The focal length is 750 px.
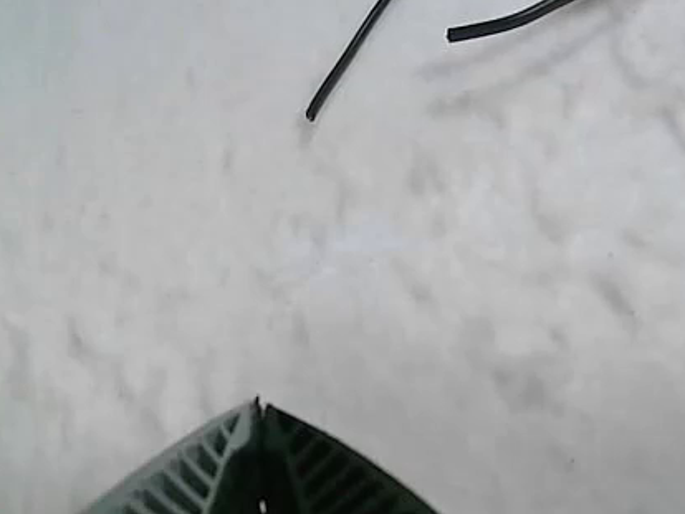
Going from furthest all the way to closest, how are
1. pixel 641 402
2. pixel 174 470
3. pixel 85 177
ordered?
pixel 85 177
pixel 641 402
pixel 174 470

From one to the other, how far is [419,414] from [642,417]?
5.5 cm

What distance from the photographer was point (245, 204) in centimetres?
24.6

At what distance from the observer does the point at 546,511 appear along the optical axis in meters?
0.183

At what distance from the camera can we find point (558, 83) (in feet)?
0.775

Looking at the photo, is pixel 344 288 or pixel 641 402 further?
pixel 344 288

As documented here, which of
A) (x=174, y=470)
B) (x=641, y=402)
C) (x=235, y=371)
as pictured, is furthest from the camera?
(x=235, y=371)

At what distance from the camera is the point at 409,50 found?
257 millimetres

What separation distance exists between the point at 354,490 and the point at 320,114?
17.0cm

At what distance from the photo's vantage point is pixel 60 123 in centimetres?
28.4

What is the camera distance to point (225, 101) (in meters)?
0.268

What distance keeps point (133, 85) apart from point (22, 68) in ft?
0.185

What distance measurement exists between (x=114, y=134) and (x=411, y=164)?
11.3 centimetres

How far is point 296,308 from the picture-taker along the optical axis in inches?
8.81

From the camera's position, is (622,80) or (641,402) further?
(622,80)

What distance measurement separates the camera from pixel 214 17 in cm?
28.8

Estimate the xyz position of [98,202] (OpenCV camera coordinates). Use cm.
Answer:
(-8.6, -1.9, 26.2)

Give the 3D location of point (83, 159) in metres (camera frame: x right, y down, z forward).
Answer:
(-0.095, -0.036, 0.273)

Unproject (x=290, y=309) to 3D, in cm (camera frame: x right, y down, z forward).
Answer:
(-1.6, 1.6, 22.4)

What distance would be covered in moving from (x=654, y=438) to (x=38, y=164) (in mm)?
225

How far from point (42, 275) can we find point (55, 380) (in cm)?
4.1

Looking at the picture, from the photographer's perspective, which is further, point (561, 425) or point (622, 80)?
point (622, 80)

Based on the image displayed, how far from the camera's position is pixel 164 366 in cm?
22.6
